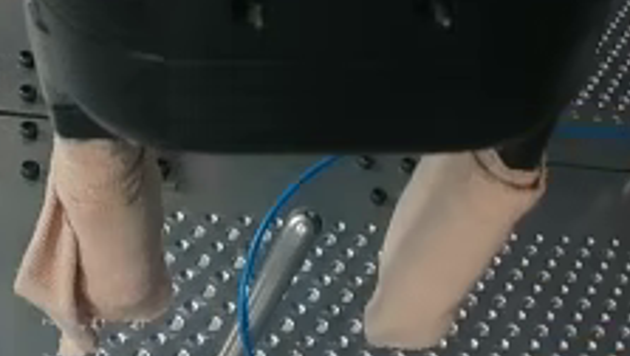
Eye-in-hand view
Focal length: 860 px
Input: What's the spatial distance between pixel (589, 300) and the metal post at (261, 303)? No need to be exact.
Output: 30cm
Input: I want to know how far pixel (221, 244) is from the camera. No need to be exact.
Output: 47cm
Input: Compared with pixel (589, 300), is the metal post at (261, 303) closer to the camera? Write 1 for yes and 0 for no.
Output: 1
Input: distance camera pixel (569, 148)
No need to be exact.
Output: 65cm
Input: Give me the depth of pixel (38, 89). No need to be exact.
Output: 50cm
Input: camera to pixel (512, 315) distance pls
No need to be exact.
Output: 51cm
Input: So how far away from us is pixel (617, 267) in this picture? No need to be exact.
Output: 58cm
